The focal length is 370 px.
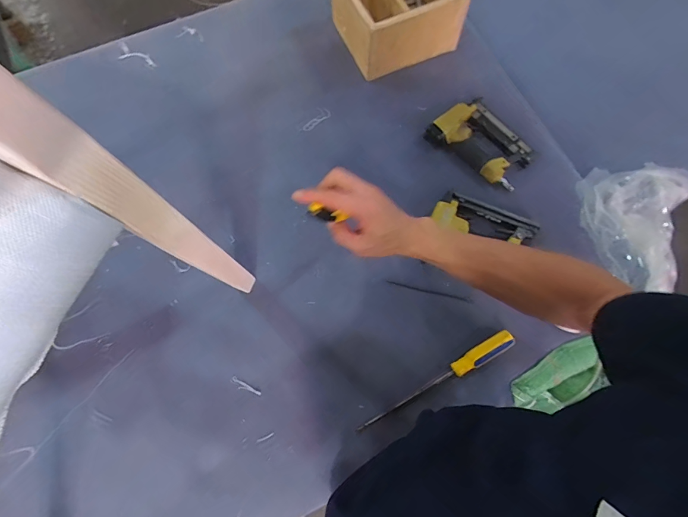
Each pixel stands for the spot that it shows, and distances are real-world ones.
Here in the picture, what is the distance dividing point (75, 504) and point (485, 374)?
68.9 cm

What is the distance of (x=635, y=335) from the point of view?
0.356 m

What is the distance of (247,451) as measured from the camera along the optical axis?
0.609 meters

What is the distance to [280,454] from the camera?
0.609 metres

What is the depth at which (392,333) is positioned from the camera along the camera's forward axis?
673 mm

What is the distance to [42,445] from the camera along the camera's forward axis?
583 millimetres

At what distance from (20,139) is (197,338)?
1.681 feet

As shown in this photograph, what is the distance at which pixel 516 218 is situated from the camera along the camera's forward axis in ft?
2.284

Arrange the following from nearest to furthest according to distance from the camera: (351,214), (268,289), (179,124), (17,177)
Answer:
(17,177)
(351,214)
(268,289)
(179,124)

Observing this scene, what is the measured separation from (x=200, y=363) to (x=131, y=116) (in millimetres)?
514

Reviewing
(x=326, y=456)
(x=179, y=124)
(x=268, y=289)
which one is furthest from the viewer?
(x=179, y=124)

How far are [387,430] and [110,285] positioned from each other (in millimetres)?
569

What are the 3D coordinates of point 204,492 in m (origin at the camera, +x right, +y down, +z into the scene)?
(-0.221, 0.372, 0.592)

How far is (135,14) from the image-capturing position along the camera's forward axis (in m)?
1.803

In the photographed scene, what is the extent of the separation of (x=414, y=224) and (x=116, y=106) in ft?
2.225

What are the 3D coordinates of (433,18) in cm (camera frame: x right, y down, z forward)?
(16.9, -45.4, 70.6)

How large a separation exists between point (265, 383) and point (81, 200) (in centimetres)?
44.8

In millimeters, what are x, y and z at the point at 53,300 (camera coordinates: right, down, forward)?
(-224, 32, 287)

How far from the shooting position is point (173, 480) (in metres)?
0.595

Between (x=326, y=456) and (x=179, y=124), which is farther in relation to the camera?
(x=179, y=124)

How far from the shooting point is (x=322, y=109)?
31.39 inches

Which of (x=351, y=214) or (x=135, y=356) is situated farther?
(x=135, y=356)

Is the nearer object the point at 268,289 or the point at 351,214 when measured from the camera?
the point at 351,214
